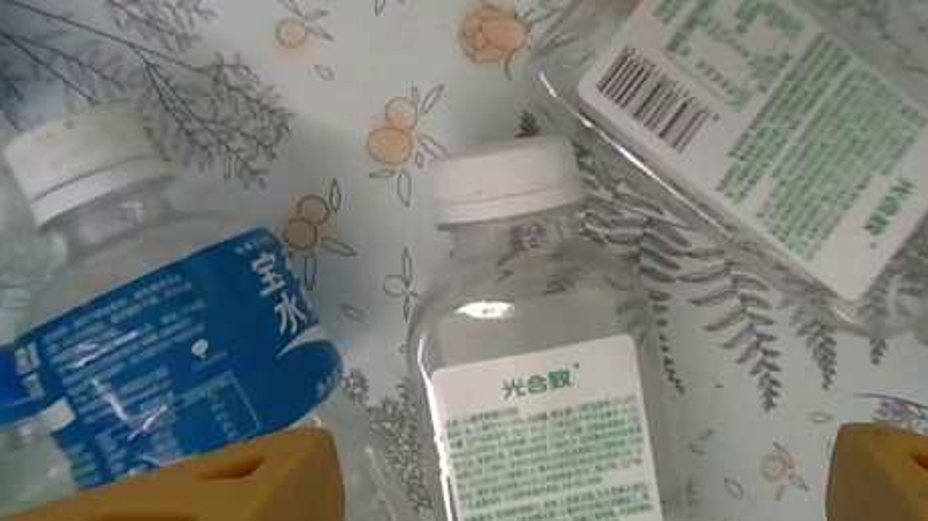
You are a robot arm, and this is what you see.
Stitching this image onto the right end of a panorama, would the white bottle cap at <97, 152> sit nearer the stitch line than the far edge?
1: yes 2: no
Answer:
1
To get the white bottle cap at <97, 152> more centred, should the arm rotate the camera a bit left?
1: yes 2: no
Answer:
1
